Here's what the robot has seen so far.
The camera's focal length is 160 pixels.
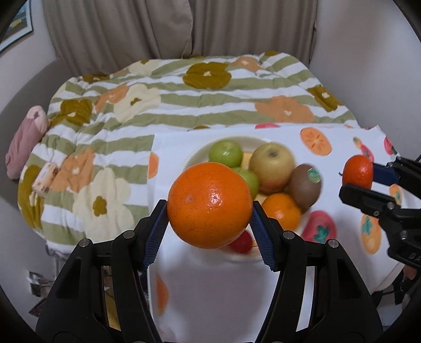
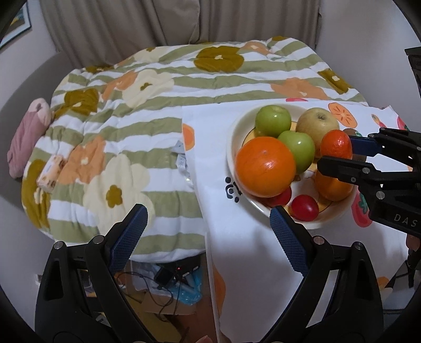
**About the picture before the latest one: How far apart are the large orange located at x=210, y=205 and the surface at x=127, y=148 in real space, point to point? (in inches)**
22.4 inches.

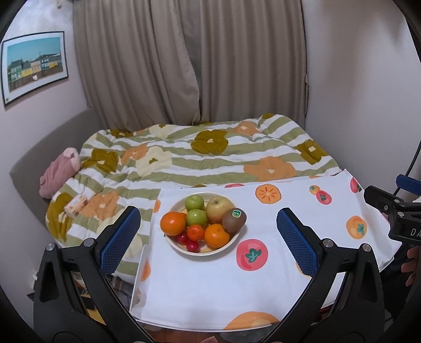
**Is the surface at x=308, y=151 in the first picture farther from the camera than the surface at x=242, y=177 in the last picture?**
No.

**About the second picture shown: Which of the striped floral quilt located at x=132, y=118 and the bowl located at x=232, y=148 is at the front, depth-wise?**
The bowl.

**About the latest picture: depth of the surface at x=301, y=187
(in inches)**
18.5 inches.

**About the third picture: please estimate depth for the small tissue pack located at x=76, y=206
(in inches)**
24.2 inches.

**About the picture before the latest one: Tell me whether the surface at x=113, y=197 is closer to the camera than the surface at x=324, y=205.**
No.

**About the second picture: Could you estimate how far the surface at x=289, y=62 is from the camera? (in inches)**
25.8 inches.

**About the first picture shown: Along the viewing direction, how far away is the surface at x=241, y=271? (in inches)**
7.0 inches.

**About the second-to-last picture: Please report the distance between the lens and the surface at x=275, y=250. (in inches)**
6.1 inches.

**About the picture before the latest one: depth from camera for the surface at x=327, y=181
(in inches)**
5.8 inches.

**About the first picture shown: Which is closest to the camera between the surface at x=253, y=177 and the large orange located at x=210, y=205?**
The large orange located at x=210, y=205.

